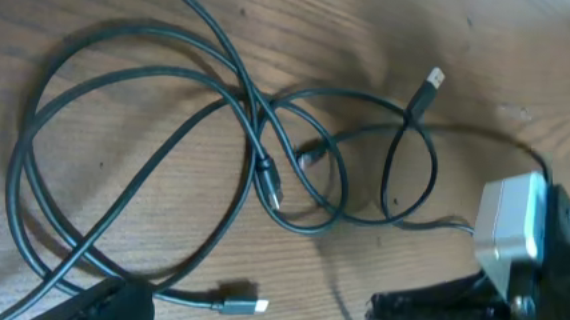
Q: the camera and the spot at pixel (550, 128) less than 1000 millimetres apart? (Y/N)
A: Y
Q: The spot at pixel (254, 182) or the spot at pixel (99, 42): which one is farther away from the camera?
A: the spot at pixel (254, 182)
Q: Give me the depth of the spot at pixel (539, 32). A rough figure will do.
A: 519 millimetres
Q: Can you tell if the spot at pixel (406, 110) is closer to the camera than the spot at pixel (278, 59)? (Y/N)
A: N
Q: Estimate the real-world distance between the spot at pixel (539, 32) and the spot at pixel (406, 110). A rough figure will do.
A: 309 millimetres
Q: Compute the depth of the spot at pixel (194, 223) in camera coordinates. A rough figure will do.
A: 253 millimetres
